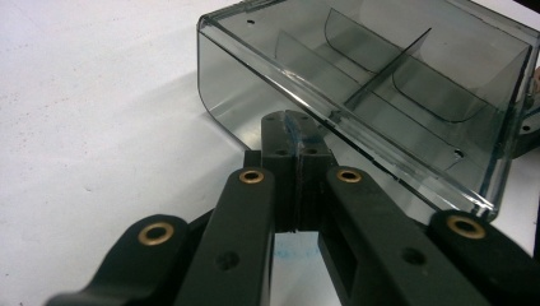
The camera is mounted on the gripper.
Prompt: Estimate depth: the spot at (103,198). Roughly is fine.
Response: I'd say 4 in.

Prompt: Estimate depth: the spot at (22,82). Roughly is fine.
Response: I'd say 5 in.

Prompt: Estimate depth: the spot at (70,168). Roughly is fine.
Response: I'd say 4 in.

